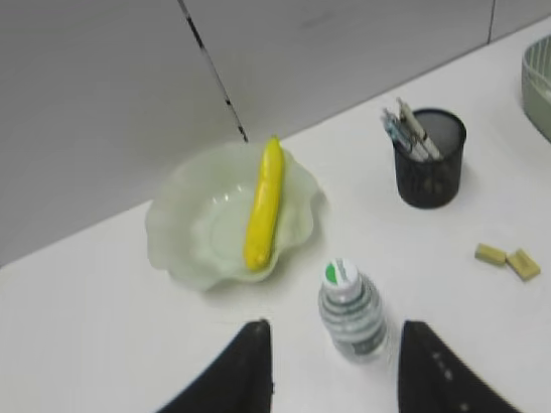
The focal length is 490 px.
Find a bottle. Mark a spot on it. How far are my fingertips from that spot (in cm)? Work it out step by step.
Where the fingertips would meet: pixel (333, 369), depth: about 12.0 cm
Bottle: pixel (354, 312), depth: about 42.5 cm
Ahead = object depth - fingertip depth = 42.5 - 12.0 = 30.5 cm
Right of the fingertips: about 2.4 cm
Down from the fingertips: about 4.2 cm
Straight-line distance = sqrt(ahead^2 + right^2 + down^2) = sqrt(30.5^2 + 2.4^2 + 4.2^2) = 30.9 cm
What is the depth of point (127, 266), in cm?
65.0
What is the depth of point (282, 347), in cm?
55.5
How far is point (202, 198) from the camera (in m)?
0.665
